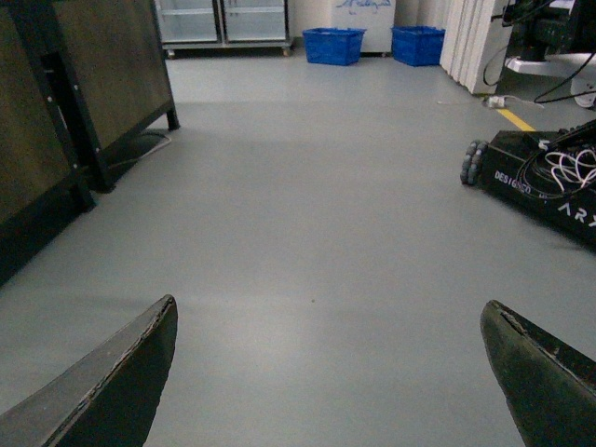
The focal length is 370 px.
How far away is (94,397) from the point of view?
65 millimetres

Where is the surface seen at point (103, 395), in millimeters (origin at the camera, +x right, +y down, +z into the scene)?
(-36, 31, 67)

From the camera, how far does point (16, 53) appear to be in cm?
94.5

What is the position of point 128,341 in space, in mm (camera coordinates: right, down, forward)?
(-36, 24, 77)

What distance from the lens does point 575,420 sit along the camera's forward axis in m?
0.07

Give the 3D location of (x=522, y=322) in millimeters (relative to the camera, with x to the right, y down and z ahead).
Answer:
(52, 22, 86)

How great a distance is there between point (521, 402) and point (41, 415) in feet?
0.31

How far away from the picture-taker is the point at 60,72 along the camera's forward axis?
1110 millimetres

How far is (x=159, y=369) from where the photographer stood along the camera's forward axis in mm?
87

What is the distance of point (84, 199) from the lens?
1.20 meters

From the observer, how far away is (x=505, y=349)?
0.09 meters

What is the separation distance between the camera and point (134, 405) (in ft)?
0.26

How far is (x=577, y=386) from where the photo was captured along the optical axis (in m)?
0.07

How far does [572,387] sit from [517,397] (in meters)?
0.02

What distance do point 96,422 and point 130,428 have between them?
0.01 meters
